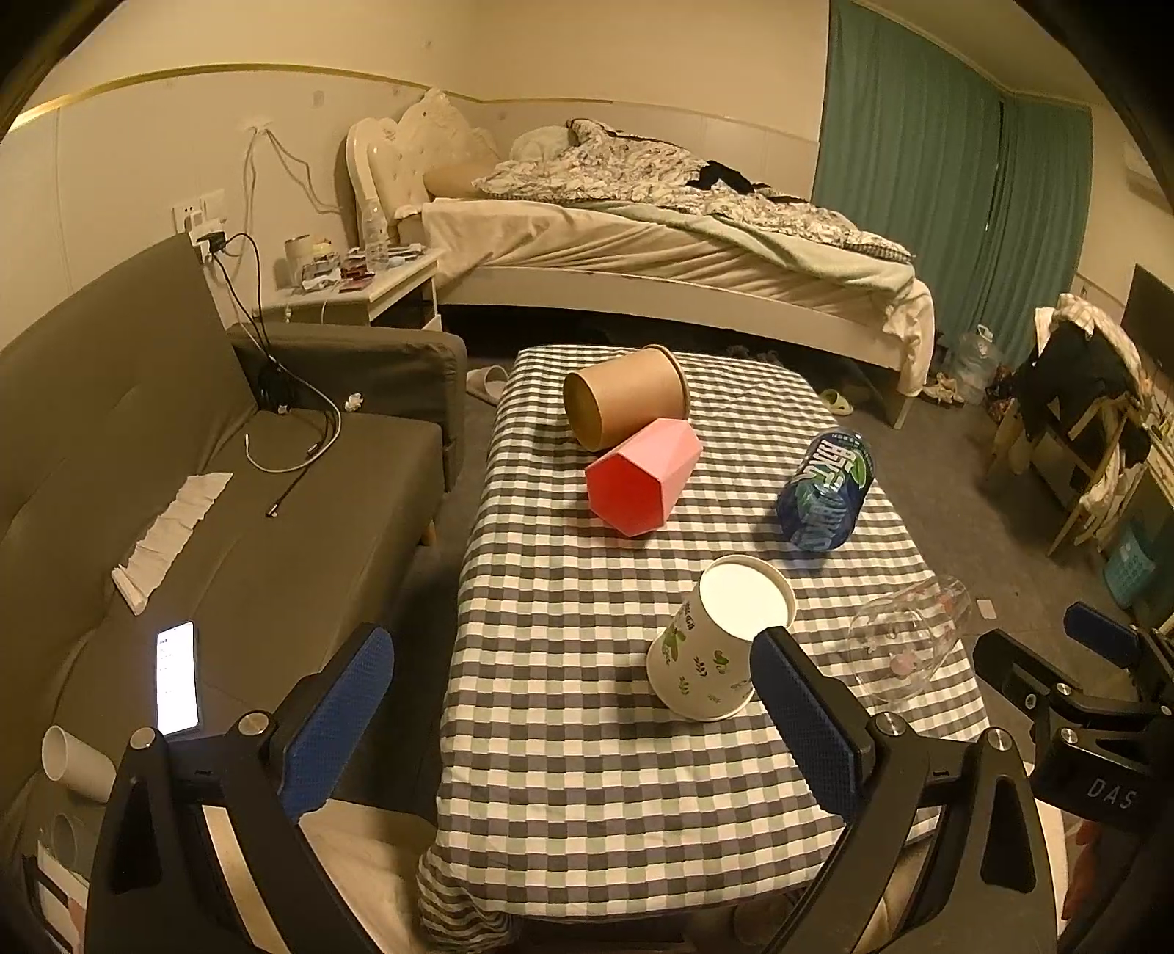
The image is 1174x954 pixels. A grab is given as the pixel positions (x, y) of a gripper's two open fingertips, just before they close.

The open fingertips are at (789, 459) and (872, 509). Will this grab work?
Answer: Yes

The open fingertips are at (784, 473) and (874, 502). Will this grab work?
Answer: Yes

